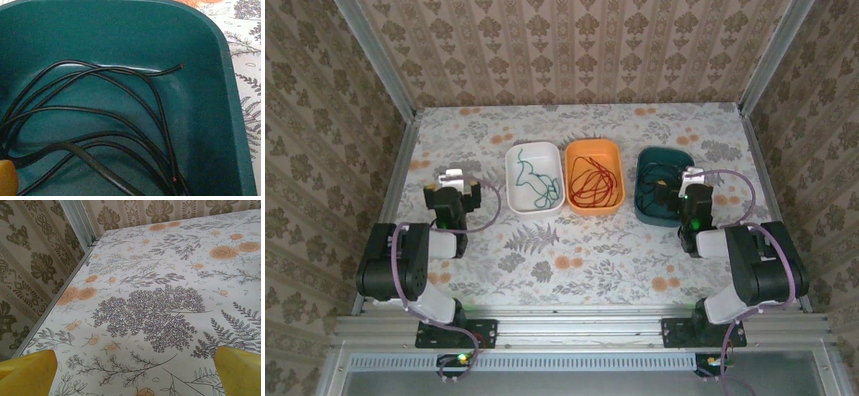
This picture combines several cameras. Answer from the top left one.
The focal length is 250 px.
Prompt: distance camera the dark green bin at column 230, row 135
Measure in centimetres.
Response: 11.0

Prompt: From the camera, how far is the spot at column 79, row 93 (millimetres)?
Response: 200

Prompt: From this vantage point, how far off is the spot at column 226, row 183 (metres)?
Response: 0.109

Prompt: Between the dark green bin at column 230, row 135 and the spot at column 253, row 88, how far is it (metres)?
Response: 0.108

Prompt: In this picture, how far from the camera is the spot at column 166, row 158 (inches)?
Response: 6.5

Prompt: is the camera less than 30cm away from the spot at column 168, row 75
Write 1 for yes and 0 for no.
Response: 1

